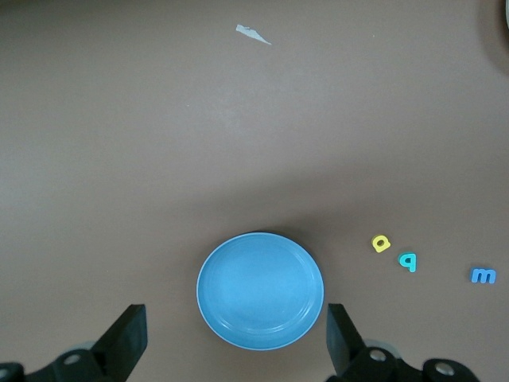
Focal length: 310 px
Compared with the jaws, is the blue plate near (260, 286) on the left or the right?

Right

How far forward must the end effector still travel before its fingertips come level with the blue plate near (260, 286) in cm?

32.2 centimetres

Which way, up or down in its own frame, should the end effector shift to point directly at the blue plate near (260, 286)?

Down

